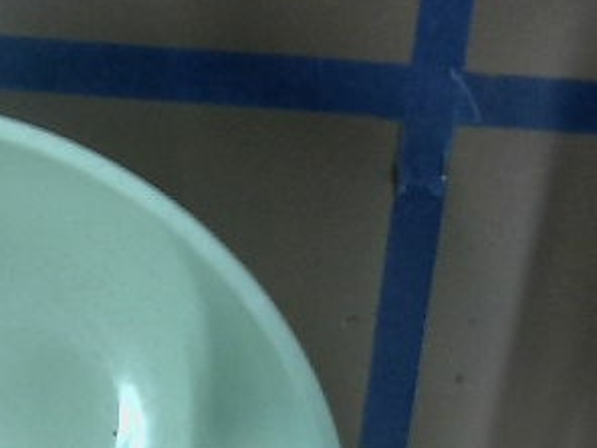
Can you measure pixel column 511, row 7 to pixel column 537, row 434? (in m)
0.085
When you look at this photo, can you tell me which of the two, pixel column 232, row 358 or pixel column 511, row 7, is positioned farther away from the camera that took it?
pixel column 511, row 7
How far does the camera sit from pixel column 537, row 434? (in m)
0.198
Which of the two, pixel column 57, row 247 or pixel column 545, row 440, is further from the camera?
pixel column 545, row 440
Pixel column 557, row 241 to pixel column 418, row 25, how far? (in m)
0.050
